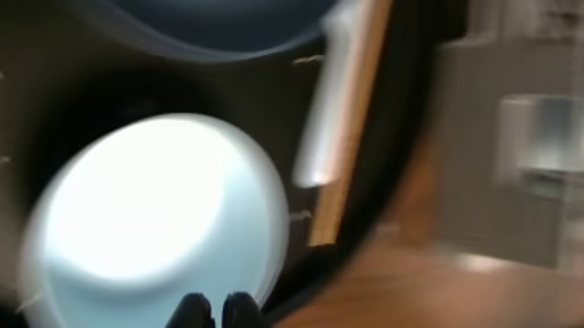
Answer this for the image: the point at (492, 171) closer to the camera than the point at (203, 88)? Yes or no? no
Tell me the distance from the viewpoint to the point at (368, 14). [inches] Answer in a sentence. The distance from the camera to the point at (368, 14) is 12.8 inches.
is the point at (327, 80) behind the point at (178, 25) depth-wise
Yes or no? yes
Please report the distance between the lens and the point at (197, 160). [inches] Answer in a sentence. In this image, the depth of the point at (197, 160) is roughly 10.8 inches.
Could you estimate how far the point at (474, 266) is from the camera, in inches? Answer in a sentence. Measured from the camera, the point at (474, 266) is 15.6 inches away.
